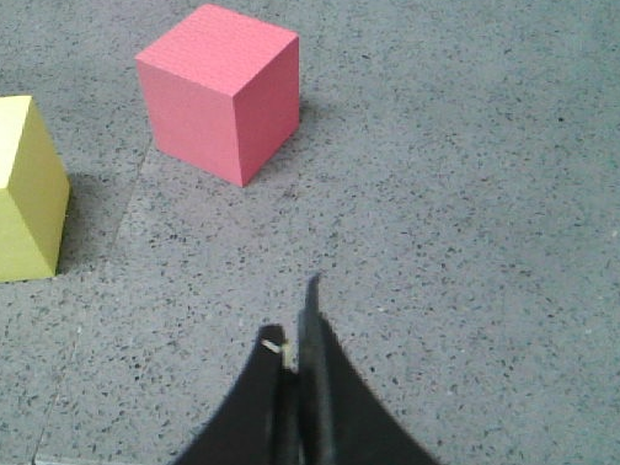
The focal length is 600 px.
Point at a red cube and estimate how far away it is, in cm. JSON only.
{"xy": [219, 79], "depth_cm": 28.8}
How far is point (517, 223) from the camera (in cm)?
30.5
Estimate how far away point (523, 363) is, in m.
0.25
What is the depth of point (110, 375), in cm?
25.3
